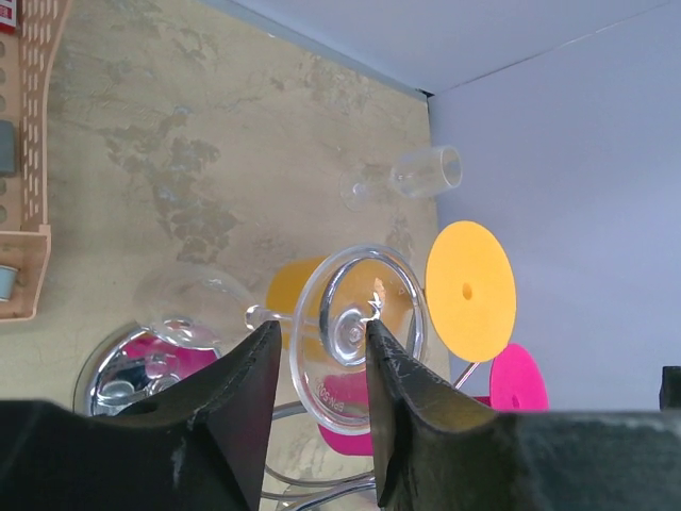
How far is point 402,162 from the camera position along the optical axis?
1.971 ft

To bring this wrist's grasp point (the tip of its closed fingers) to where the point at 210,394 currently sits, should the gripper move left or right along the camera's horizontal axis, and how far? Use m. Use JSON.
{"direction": "left", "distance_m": 0.018}

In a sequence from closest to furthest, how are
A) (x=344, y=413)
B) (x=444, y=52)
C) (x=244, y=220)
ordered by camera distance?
(x=344, y=413), (x=244, y=220), (x=444, y=52)

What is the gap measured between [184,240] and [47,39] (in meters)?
0.22

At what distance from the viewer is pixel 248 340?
0.12m

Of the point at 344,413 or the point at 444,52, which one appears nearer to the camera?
the point at 344,413

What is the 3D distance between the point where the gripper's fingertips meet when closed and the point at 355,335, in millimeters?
16

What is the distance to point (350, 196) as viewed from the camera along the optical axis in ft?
2.21

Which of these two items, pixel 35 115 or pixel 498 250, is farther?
pixel 35 115

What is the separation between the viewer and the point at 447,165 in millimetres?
565

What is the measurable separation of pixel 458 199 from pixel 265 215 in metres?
0.49

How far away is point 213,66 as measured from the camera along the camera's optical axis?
0.51m

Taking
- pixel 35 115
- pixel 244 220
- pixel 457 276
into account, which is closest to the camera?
pixel 457 276

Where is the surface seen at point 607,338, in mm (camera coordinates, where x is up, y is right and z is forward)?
(-137, 456, 716)

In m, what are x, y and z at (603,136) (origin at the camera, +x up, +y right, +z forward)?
(0.211, 0.446, 0.707)

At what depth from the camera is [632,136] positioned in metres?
0.68

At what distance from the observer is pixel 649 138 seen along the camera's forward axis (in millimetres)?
665

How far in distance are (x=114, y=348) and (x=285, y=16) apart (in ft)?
1.63

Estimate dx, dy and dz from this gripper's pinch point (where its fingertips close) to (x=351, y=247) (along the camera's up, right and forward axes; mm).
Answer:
(29, 10, 1)

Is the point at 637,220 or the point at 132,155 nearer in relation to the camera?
the point at 132,155

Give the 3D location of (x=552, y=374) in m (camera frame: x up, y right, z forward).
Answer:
(-0.217, 0.391, 0.775)

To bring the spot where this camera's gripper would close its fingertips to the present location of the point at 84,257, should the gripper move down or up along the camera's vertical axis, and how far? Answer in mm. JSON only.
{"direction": "up", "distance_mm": 27}

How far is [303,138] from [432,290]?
0.46 metres

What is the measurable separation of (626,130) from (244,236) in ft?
2.12

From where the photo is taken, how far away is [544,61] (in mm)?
765

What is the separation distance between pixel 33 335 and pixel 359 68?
0.61 meters

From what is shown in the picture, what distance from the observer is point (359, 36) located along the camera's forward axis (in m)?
0.66
